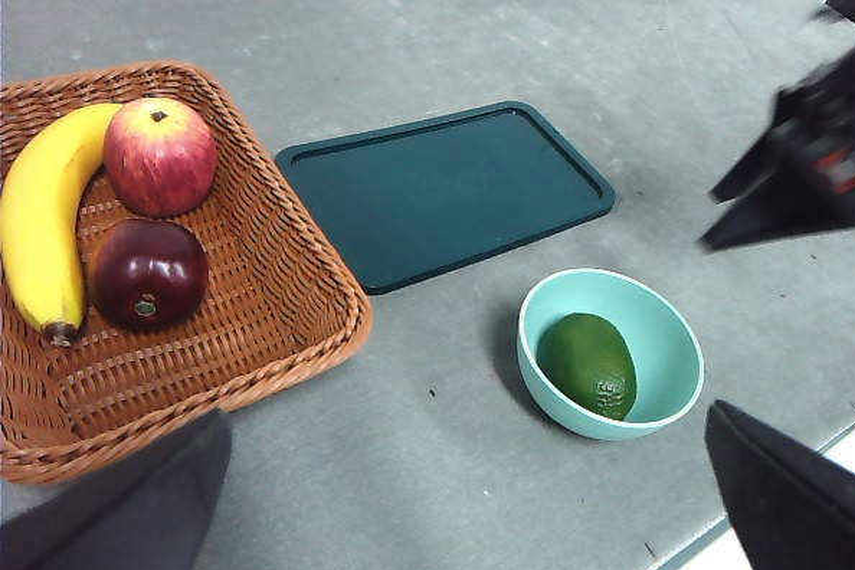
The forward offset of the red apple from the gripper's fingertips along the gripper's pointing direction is 31.0 centimeters.
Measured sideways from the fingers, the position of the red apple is 19.9 centimeters to the left.
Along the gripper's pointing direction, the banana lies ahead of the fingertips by 27.0 centimeters.
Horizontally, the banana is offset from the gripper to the left.
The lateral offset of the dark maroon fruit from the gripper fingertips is 18.2 centimeters to the left.
